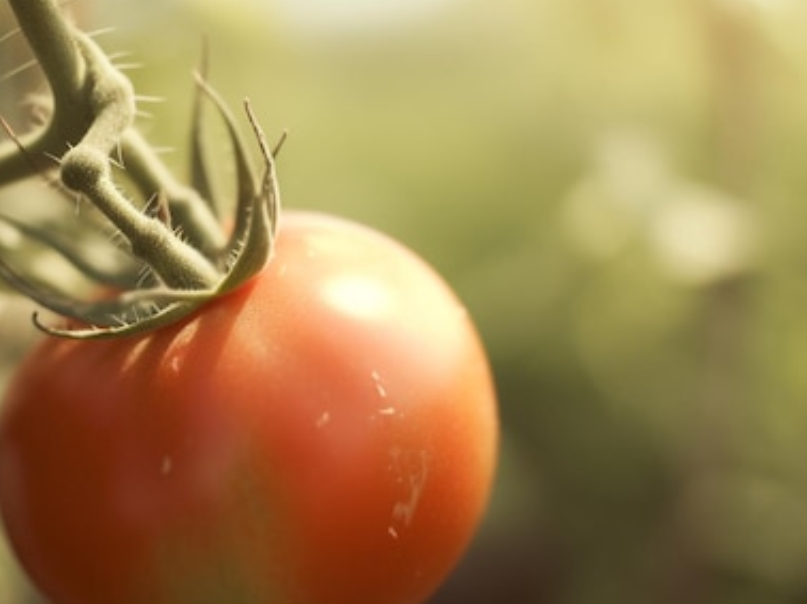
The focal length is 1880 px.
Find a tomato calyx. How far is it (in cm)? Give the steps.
Position in the image: (159, 229)
Endpoints: (35, 316), (282, 141)
Size in pixels = sqrt((282 - 35)^2 + (316 - 141)^2) = 303 px
Physical size: about 4.2 cm
Distance = focal length * physical size / size in pixels = 1880 * 4.2 / 303 = 26.1 cm
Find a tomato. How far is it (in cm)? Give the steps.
Position in the image: (257, 462)
Endpoints: (22, 564), (483, 359)
Size in pixels = sqrt((483 - 22)^2 + (564 - 359)^2) = 505 px
Physical size: about 7.0 cm
Distance = focal length * physical size / size in pixels = 1880 * 7.0 / 505 = 26.1 cm
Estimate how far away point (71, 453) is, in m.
0.263
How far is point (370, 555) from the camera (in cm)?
26.2
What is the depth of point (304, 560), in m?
0.258
